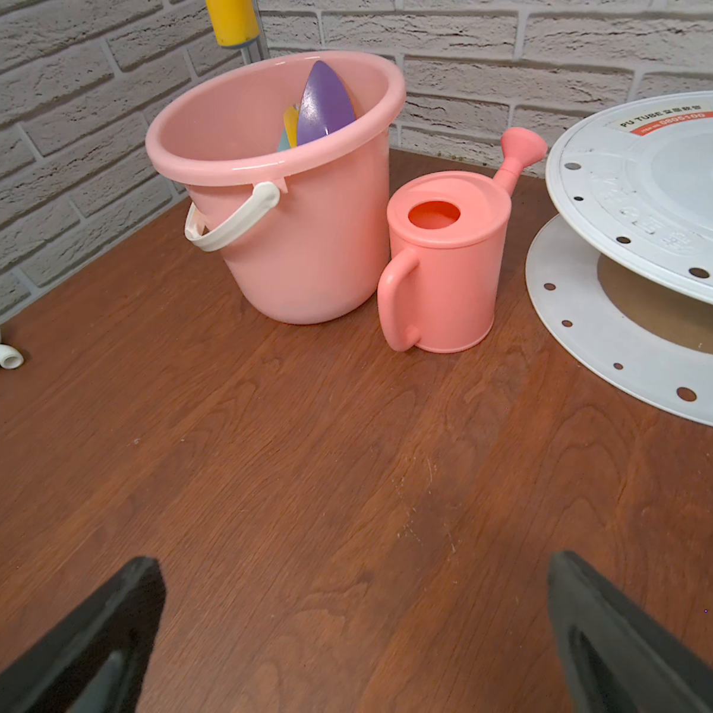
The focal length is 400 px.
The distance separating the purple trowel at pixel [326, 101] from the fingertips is 0.365 m.
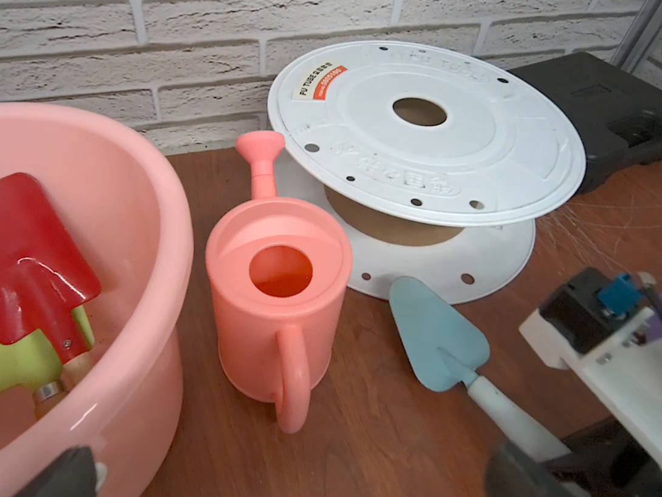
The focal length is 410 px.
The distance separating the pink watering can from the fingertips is 0.144 m.
